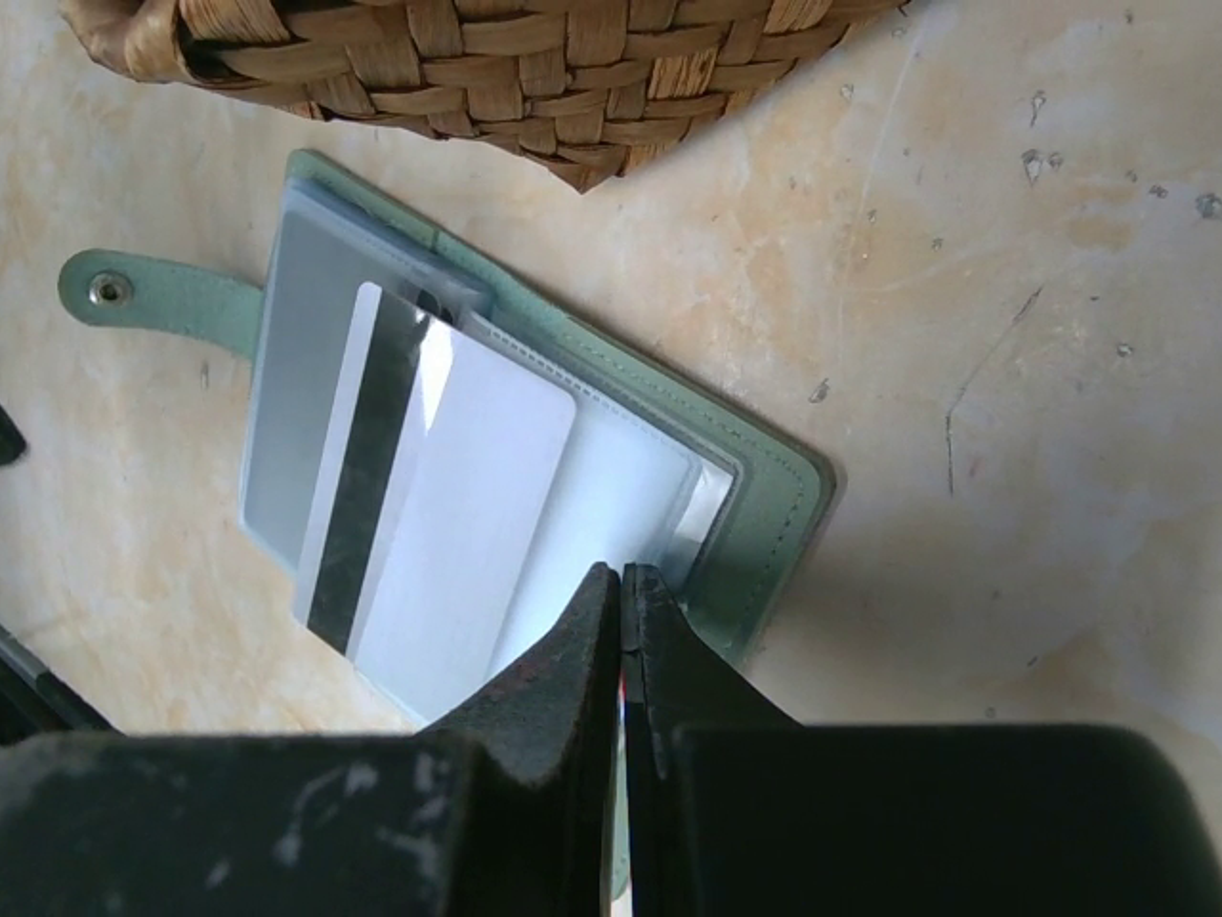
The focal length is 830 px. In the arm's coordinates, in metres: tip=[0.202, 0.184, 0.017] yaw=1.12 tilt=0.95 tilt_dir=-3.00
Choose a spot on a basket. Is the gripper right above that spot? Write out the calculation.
Basket: pixel (573, 81)
Going straight down, the gripper lands at: (656, 568)
Error right in the picture ~ 0.017 m (as if seen from straight overhead; perspective puts the point's pixel left of the landing spot)
Error up in the picture ~ 0.074 m
Picture right, in the arm's axes = (cos(yaw), sin(yaw)) = (cos(1.12), sin(1.12)) = (0.436, 0.900)
Picture up, in the arm's axes = (-sin(yaw), cos(yaw)) = (-0.900, 0.436)
Move = error right * picture right + error up * picture up = 0.017 * (0.436, 0.900) + 0.074 * (-0.900, 0.436) = (-0.059, 0.048) m
New position = tip + move = (0.202, 0.184) + (-0.059, 0.048) = (0.143, 0.232) m
Length of the move = sqrt((-0.059)**2 + 0.048**2) = 0.076 m
Lined up (within 0.02 m)? 0.076 >= 0.02, so no
